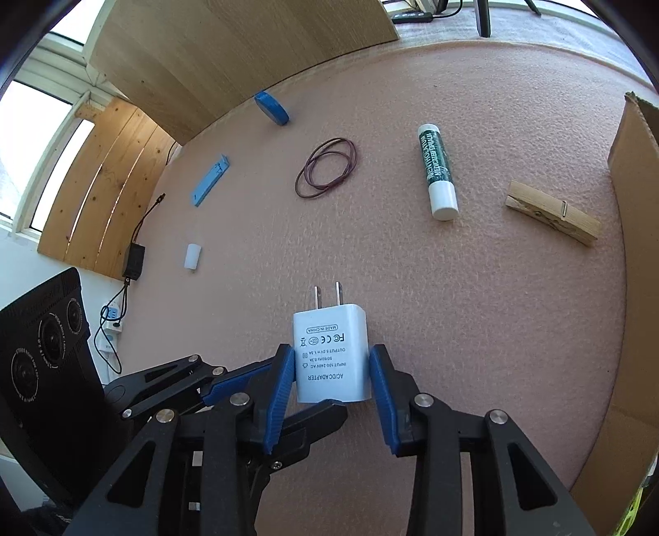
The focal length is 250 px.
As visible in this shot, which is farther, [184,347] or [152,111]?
[152,111]

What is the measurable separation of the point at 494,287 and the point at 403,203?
76mm

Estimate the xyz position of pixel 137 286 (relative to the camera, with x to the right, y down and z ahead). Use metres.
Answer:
(-0.390, 0.000, 0.405)

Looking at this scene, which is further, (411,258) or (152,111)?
(152,111)

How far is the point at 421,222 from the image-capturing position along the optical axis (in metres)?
0.141

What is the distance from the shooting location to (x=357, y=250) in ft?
0.526

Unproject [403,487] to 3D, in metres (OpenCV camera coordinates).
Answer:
(0.041, 0.115, 0.107)

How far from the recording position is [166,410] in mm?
66

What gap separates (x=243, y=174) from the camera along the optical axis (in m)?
0.264

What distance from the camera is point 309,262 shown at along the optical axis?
178mm

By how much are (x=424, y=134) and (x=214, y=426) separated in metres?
0.186

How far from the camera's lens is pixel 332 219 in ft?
0.580

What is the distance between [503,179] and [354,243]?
10.6cm

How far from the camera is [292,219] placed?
0.198m

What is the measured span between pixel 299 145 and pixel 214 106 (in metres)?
0.328

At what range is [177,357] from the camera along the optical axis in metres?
0.254

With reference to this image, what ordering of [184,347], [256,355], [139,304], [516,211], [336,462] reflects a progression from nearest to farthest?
[516,211], [336,462], [256,355], [184,347], [139,304]
